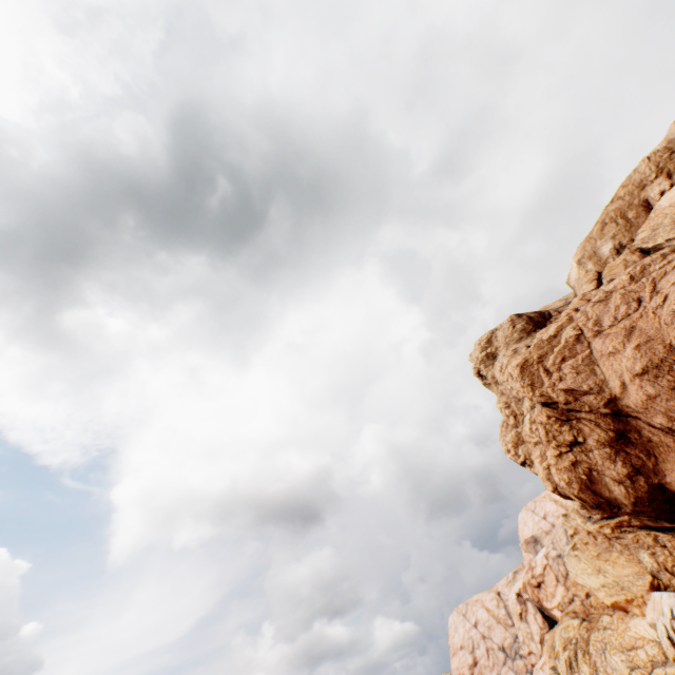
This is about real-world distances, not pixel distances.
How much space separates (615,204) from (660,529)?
5101cm

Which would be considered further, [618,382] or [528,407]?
[528,407]

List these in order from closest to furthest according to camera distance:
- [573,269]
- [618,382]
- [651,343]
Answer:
1. [651,343]
2. [618,382]
3. [573,269]

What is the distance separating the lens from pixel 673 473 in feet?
59.5

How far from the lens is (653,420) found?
18.2 metres

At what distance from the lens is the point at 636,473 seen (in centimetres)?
1936

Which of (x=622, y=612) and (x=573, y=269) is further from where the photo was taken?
(x=622, y=612)

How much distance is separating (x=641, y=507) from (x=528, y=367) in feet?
32.7

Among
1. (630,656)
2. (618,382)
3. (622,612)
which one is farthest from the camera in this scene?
(622,612)

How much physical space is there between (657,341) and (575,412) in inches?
246

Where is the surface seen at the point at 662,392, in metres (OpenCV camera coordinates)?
(16.78, 2.86, 17.41)

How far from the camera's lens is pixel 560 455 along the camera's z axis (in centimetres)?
2256

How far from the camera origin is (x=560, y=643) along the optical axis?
62.4 metres

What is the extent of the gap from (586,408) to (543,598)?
87359mm

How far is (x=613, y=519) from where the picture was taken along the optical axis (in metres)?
53.5

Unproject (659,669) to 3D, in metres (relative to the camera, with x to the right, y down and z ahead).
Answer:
(46.84, 48.22, 49.06)

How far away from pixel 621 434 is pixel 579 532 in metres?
59.4

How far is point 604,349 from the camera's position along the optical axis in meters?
20.0

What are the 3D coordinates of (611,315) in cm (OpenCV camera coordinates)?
(1688, -133, 2081)

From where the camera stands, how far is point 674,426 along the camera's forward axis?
57.2 ft

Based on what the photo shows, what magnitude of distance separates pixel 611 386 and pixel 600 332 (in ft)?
11.4

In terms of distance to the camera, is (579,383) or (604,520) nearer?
(579,383)

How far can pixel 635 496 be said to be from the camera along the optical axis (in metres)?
19.7
